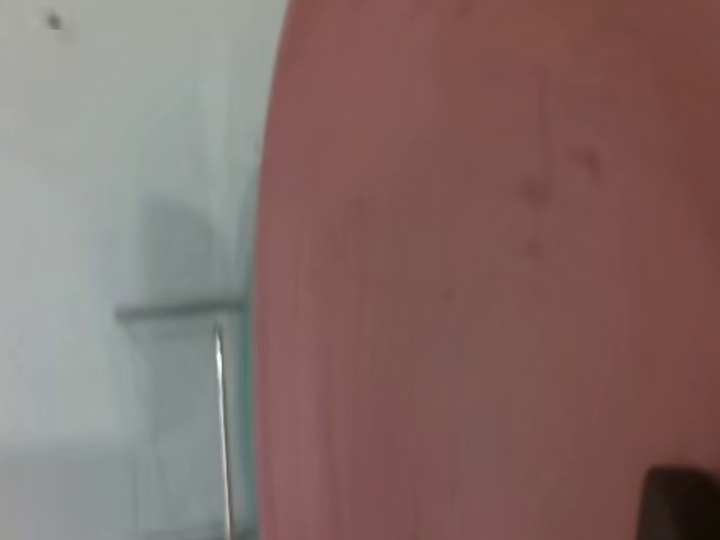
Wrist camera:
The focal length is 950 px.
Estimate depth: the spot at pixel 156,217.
Around 0.350 meters
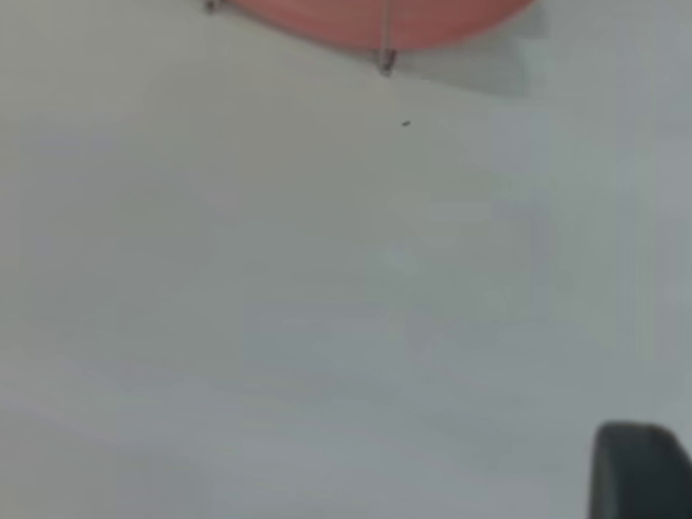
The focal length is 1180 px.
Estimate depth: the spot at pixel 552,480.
Around 0.446 meters
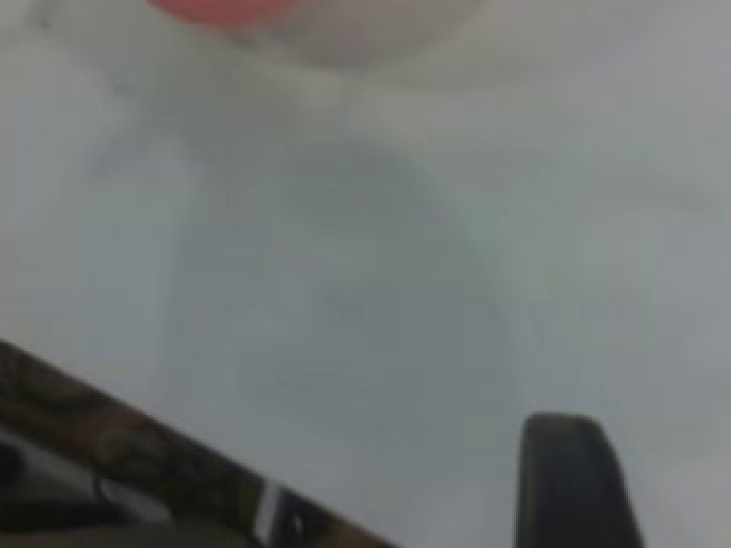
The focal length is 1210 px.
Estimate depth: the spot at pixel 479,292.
Around 0.414 meters
